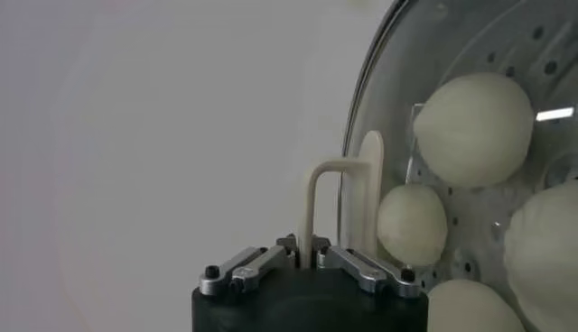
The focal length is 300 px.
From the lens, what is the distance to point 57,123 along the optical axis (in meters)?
0.506

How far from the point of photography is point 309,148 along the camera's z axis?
52.6 cm

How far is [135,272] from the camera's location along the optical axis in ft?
1.677

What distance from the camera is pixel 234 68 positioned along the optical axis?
1.671 ft

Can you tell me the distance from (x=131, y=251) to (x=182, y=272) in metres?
0.096

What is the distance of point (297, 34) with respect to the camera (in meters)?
0.508

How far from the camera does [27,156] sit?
0.503 meters

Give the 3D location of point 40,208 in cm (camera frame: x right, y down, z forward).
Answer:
(-42.7, 6.5, 50.6)

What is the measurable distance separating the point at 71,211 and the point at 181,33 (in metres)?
0.358

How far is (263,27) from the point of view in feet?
1.652

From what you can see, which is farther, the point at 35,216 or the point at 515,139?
the point at 35,216

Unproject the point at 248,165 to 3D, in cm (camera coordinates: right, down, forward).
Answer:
(-7.0, -0.9, 52.2)

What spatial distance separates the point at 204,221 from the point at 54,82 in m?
0.349

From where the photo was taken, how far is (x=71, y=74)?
0.505 meters

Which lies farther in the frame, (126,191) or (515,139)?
(126,191)

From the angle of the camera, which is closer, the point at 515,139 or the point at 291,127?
the point at 515,139

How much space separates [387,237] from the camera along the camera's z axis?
0.871 ft

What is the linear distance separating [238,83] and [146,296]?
1.313ft

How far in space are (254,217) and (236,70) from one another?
255 millimetres

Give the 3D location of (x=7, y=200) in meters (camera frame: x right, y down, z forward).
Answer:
(-0.479, 0.051, 0.503)

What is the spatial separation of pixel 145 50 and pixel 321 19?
1.005 ft
